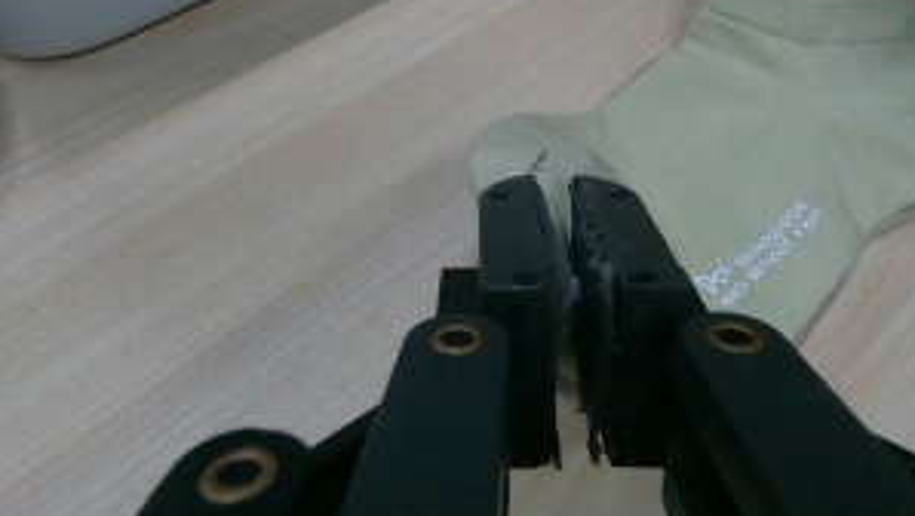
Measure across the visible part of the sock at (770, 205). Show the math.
True size ~ 8.7 cm
Edge pixels: (671, 52), (828, 295)
Apparent size = sqrt((828 - 671)**2 + (295 - 52)**2) = 289 px
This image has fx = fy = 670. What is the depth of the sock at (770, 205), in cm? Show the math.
Distance = focal length * true size / apparent size = 670 * 8.7 / 289 = 20.2 cm
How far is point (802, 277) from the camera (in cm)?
17.5
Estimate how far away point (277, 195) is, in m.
0.17
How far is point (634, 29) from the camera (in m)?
0.22
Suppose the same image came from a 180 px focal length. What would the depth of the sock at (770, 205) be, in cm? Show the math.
Distance = focal length * true size / apparent size = 180 * 8.7 / 289 = 5.4 cm
